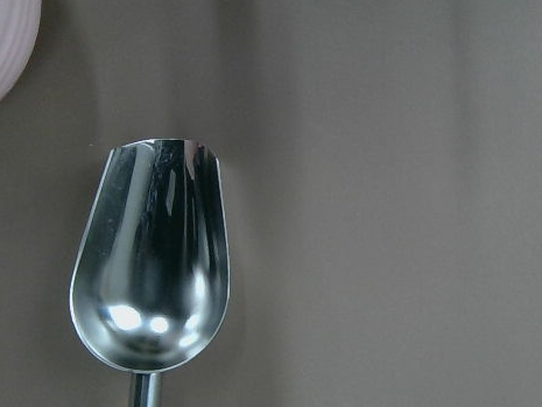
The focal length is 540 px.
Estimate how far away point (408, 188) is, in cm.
36.1
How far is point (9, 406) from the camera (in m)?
0.38
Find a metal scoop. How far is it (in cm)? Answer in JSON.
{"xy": [154, 272], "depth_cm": 33.7}
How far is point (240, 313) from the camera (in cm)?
37.1
